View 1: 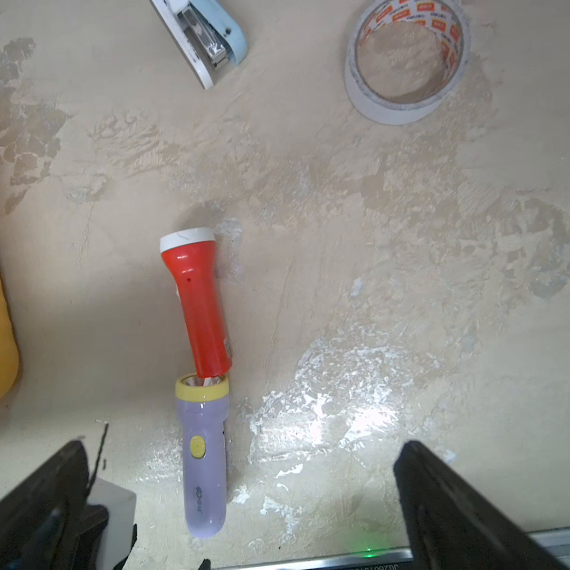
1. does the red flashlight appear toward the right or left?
left
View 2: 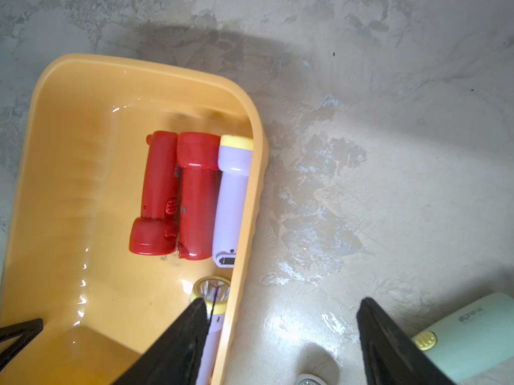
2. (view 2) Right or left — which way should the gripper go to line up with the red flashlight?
left
